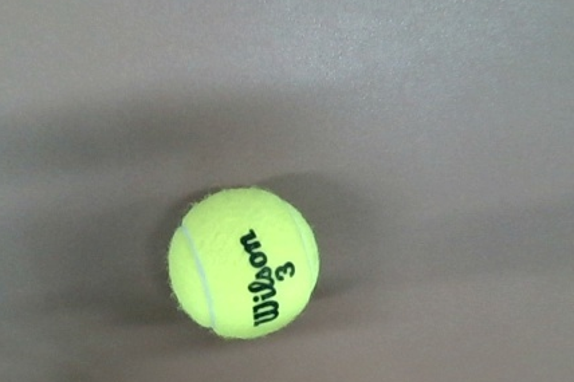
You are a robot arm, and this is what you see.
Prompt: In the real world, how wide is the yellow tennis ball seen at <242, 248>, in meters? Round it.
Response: 0.06 meters

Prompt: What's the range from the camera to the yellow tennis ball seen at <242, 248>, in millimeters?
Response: 208 millimeters

